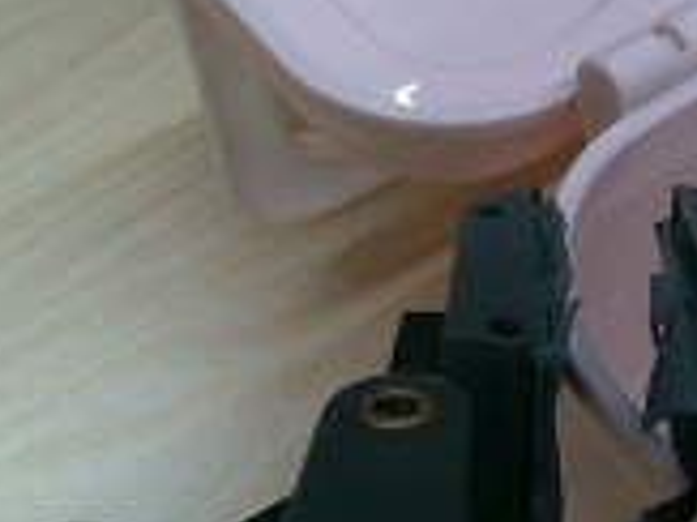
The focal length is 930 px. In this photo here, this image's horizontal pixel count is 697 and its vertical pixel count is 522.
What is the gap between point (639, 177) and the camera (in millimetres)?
110

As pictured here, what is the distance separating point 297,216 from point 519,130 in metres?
0.134

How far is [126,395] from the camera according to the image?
0.758ft

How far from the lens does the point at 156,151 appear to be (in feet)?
0.871

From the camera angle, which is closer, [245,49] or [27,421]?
[245,49]

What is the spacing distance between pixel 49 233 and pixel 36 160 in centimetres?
2.4

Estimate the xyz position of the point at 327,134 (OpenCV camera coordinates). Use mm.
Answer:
(-2, -17, 129)

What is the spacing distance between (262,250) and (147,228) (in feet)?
0.099

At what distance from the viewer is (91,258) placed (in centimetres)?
25.0

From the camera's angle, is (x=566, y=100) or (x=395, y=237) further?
(x=395, y=237)

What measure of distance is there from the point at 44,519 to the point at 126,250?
0.222 feet

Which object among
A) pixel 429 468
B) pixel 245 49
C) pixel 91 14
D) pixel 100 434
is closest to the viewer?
pixel 429 468

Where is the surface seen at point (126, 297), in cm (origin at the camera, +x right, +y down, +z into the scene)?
(-5.3, 0.9, 24.4)

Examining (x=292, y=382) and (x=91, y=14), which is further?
(x=91, y=14)

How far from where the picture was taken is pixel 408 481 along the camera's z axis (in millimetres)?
64

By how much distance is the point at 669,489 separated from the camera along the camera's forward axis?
8.1cm

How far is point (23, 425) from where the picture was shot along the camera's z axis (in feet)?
0.751

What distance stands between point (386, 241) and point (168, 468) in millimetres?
77

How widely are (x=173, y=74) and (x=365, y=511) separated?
0.767 feet

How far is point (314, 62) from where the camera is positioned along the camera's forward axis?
0.131m

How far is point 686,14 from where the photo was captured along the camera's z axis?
11.4 cm

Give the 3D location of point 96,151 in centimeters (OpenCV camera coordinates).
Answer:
(-6.6, -3.0, 26.6)

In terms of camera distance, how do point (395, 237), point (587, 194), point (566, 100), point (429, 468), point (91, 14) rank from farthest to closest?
point (91, 14) → point (395, 237) → point (566, 100) → point (587, 194) → point (429, 468)
